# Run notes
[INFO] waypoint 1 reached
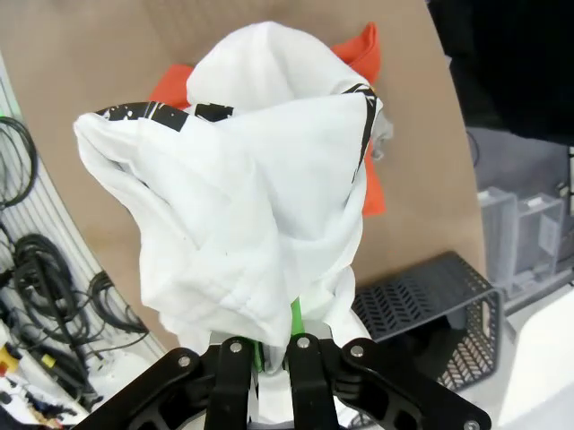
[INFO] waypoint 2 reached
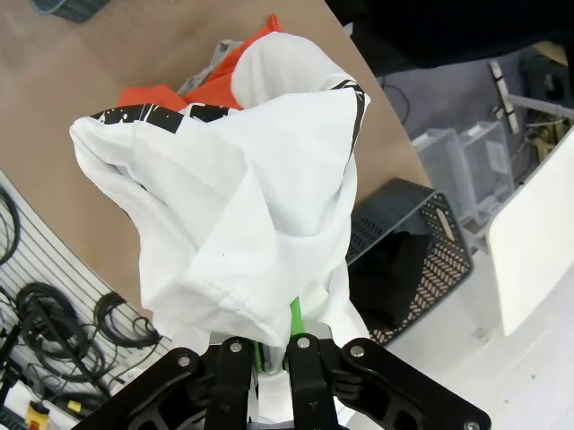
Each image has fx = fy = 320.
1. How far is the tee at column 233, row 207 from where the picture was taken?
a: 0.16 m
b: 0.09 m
b: 0.09 m
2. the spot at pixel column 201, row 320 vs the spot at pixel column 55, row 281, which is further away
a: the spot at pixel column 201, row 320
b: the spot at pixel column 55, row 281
b: the spot at pixel column 55, row 281
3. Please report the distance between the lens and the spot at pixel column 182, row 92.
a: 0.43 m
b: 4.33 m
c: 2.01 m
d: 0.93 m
a: 0.43 m
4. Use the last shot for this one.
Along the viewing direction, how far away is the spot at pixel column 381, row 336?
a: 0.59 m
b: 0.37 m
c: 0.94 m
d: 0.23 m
a: 0.59 m
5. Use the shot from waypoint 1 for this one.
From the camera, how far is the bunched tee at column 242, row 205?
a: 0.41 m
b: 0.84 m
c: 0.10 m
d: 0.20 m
c: 0.10 m
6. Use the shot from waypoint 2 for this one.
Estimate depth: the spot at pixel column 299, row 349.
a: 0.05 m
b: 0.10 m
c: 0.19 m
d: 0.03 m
b: 0.10 m
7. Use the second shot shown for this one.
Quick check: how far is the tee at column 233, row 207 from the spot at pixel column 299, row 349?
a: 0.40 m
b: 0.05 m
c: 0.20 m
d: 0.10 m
b: 0.05 m
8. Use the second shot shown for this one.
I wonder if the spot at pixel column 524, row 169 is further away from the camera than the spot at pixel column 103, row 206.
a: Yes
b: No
a: Yes
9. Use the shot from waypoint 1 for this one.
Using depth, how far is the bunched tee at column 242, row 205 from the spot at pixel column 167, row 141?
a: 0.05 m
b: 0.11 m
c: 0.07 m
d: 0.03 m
a: 0.05 m
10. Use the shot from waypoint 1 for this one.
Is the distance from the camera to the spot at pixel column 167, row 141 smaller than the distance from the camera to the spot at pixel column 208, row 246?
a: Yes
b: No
b: No
